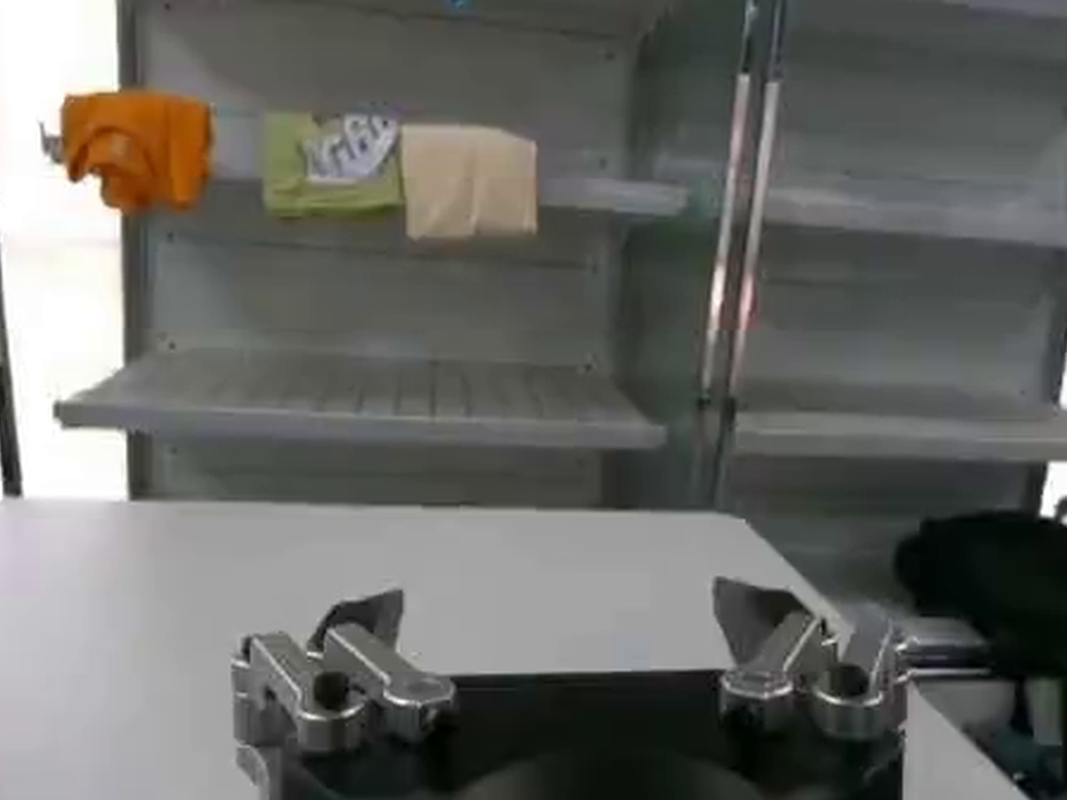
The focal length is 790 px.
* **the cloth at (x=136, y=132) measured width:** 18.3 centimetres
